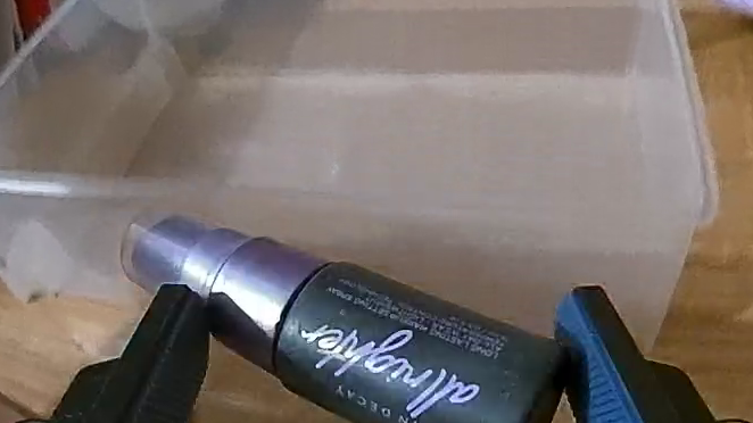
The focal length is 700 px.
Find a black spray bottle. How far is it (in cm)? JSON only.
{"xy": [443, 380], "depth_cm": 9.7}
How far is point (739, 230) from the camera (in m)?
0.235
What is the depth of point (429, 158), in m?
0.294
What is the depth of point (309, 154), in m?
0.308
